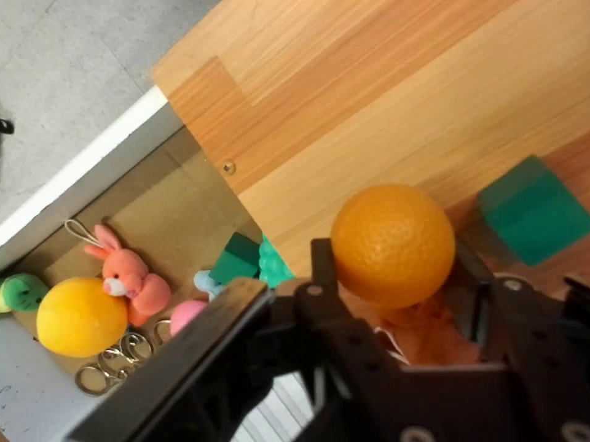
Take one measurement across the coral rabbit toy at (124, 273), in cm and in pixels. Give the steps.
True span ≈ 8.6 cm
Opposite edges: (94, 235), (156, 312)
Span in the image = √((156 − 94)² + (312 − 235)²) = 99 px
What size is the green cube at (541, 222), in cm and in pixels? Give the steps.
True span ≈ 3.7 cm
Opposite edges: (501, 176), (563, 248)
Span in the image = √((563 − 501)² + (248 − 176)²) = 95 px
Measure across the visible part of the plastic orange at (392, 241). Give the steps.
True span ≈ 4.3 cm
Opposite edges: (381, 185), (406, 306)
Span in the image = √((406 − 381)² + (306 − 185)²) = 124 px
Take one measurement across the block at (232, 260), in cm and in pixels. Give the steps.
True span ≈ 2.8 cm
Opposite edges: (221, 253), (255, 274)
Span in the image = √((255 − 221)² + (274 − 253)²) = 40 px
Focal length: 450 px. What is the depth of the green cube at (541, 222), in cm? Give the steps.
Depth = focal length × true span / span in the image = 450 × 3.7 / 95 = 17.5 cm
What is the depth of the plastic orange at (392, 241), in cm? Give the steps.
Depth = focal length × true span / span in the image = 450 × 4.3 / 124 = 15.6 cm
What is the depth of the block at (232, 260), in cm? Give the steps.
Depth = focal length × true span / span in the image = 450 × 2.8 / 40 = 31.5 cm
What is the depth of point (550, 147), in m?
0.183
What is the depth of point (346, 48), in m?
0.191
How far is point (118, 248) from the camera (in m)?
0.369
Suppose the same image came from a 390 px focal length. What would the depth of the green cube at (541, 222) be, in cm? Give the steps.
Depth = focal length × true span / span in the image = 390 × 3.7 / 95 = 15.2 cm
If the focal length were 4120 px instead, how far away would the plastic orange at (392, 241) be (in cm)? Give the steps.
Depth = focal length × true span / span in the image = 4120 × 4.3 / 124 = 142.9 cm
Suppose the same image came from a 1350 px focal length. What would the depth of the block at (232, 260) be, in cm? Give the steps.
Depth = focal length × true span / span in the image = 1350 × 2.8 / 40 = 94.5 cm
